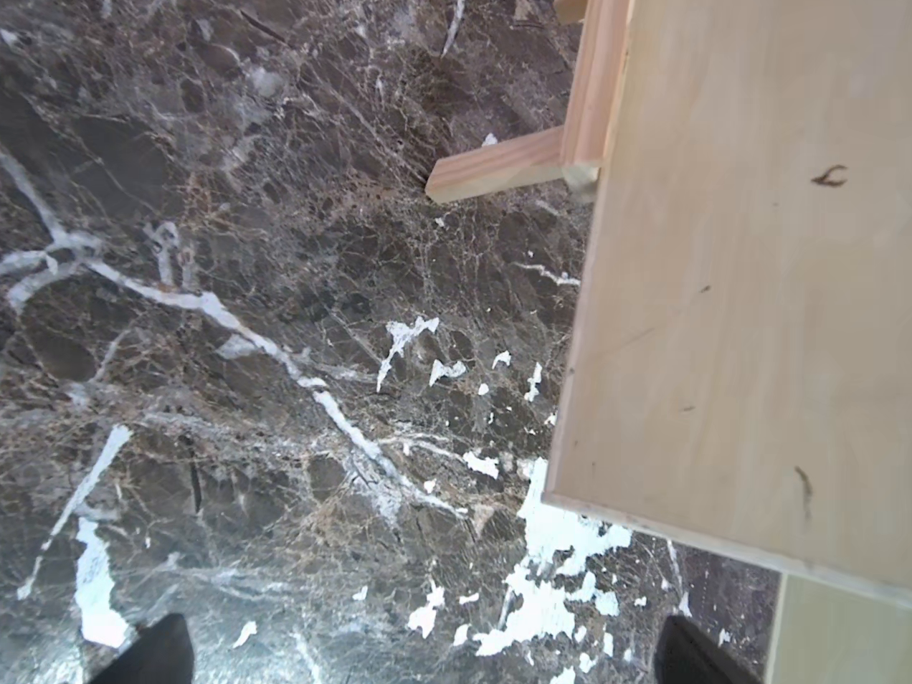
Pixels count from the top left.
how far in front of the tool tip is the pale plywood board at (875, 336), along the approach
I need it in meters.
0.040 m in the pointing direction.
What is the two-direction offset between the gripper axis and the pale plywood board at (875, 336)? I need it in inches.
It's 4.1 in to the right and 1.7 in up.
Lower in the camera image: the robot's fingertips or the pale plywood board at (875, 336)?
In the camera image, the robot's fingertips appear lower than the pale plywood board at (875, 336).
